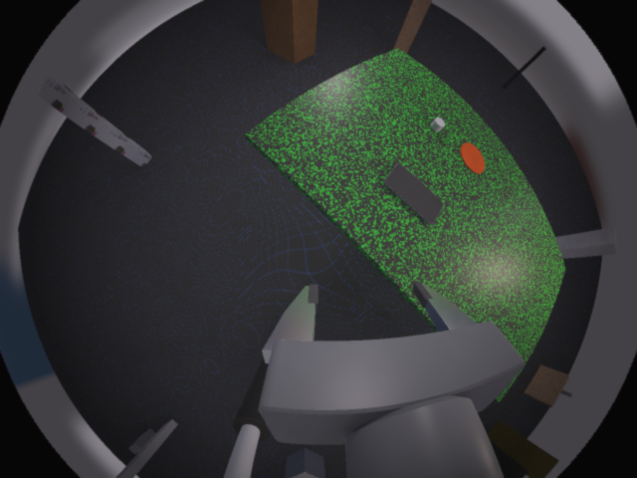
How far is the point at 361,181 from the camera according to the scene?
1.360 feet

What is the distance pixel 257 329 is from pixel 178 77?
2.186 meters

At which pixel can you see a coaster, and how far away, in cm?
(472, 157), 43.9 cm

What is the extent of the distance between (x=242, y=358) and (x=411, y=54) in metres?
2.855

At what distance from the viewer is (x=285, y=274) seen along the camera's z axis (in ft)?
3.529

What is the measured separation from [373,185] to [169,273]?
1.231 m

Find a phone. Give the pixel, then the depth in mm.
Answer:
[413, 193], 410 mm

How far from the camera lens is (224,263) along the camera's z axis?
3.491ft

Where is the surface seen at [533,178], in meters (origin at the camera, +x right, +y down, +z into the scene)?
(2.241, -0.626, 1.286)

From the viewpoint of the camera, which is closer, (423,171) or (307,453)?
(423,171)

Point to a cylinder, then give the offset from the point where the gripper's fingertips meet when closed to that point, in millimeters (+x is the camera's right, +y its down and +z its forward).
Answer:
(437, 124), offset (266, -328, 267)

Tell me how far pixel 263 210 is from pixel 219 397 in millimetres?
1220

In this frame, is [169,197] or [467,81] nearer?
[169,197]

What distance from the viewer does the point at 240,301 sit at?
1047 mm

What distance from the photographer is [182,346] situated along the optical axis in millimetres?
990

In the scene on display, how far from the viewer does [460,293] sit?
0.400m

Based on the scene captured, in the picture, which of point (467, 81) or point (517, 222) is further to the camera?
point (467, 81)

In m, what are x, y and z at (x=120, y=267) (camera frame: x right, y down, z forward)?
(-1.404, 0.202, 1.012)

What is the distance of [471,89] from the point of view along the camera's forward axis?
4.435ft

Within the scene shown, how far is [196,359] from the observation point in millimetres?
986
